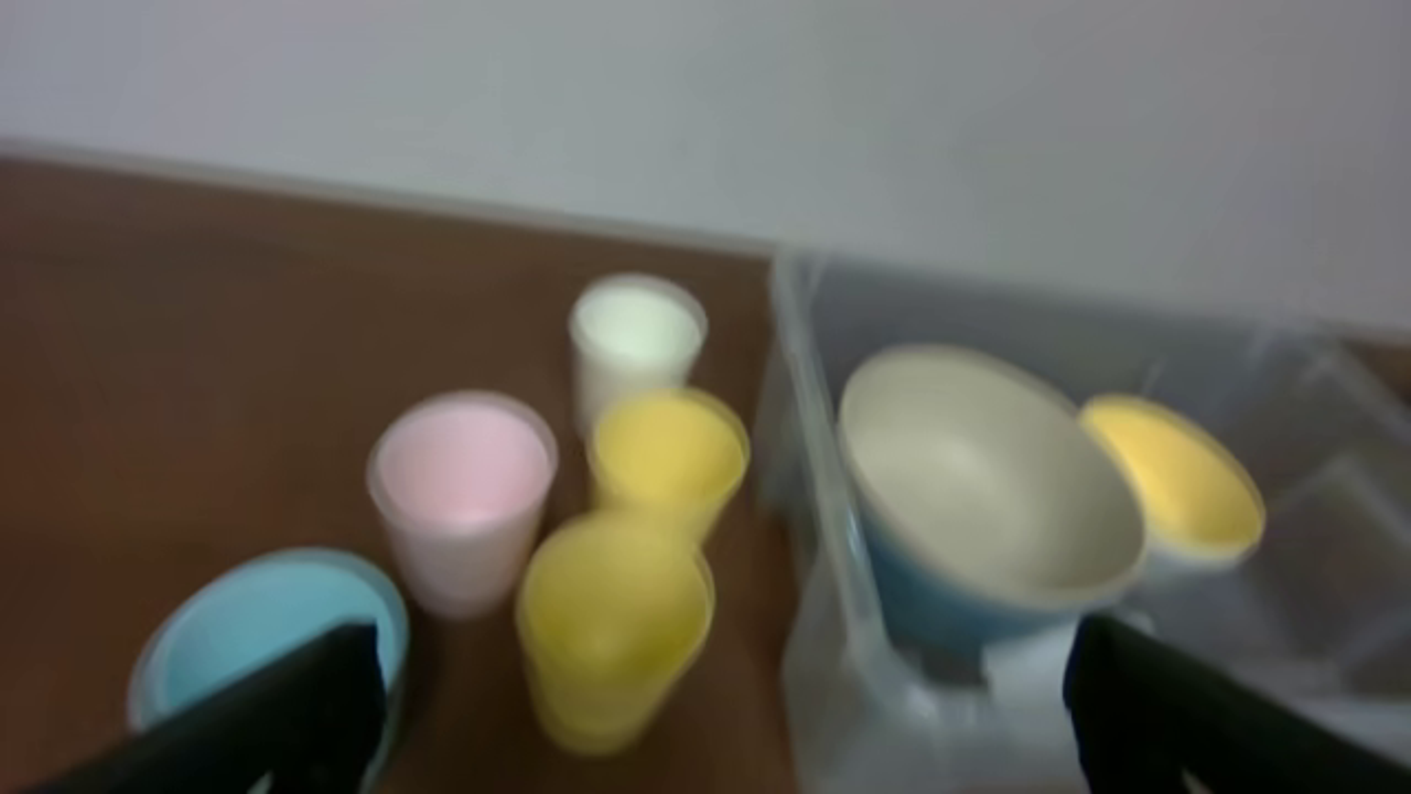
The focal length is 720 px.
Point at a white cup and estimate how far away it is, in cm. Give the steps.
Position in the image: (640, 318)
Edges: (576, 357), (699, 347)
Span in the image = sqrt((699 - 576)^2 + (357 - 347)^2) = 123 px
Real span: about 7.3 cm
Depth = focal length * real span / span in the image = 720 * 7.3 / 123 = 42.7 cm
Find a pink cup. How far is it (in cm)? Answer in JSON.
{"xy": [464, 464], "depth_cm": 35.5}
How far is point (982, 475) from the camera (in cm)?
44.6
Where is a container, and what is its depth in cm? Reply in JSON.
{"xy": [1295, 620], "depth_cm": 44.4}
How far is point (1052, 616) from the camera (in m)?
0.320
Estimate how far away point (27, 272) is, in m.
0.464
